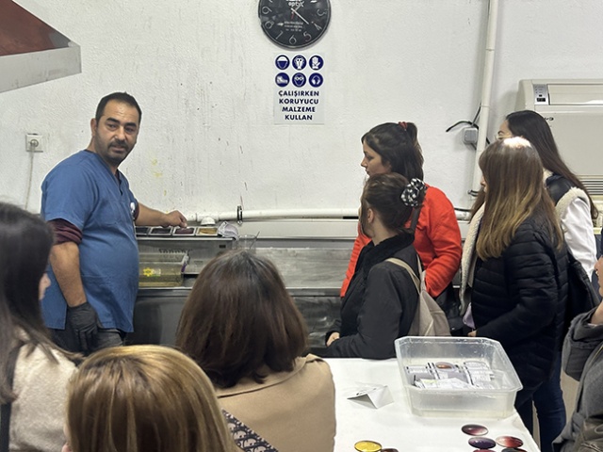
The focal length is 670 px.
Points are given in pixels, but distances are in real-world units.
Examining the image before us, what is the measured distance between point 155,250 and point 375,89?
135 cm

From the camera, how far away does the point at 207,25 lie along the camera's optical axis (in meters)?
3.28

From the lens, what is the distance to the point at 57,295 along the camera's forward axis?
88.8 inches

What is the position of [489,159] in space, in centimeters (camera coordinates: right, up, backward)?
(58, 20, -205)

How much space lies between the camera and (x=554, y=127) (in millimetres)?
3178

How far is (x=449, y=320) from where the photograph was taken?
7.75 ft

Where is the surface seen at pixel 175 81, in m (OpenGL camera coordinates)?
(-0.63, 0.72, -3.34)

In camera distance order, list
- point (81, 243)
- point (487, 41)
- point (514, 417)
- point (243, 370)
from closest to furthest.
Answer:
1. point (243, 370)
2. point (514, 417)
3. point (81, 243)
4. point (487, 41)

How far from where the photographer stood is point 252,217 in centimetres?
345

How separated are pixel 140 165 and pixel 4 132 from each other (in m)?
0.68

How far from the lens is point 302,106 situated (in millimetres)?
3377

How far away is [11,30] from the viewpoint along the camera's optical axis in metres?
0.80

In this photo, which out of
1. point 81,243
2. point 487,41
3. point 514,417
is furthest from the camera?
point 487,41

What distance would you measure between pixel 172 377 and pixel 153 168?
2732 millimetres

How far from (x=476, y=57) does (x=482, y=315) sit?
1.66 metres

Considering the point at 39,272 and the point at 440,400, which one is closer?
the point at 39,272

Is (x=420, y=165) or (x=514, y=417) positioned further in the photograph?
(x=420, y=165)

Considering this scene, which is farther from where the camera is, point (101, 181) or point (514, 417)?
point (101, 181)

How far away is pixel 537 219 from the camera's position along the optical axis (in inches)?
78.8

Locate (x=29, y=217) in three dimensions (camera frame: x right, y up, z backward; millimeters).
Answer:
(-564, 17, -1392)

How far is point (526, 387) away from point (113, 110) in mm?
1724

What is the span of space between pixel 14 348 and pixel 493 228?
1.39 m

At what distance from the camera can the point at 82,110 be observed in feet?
11.0
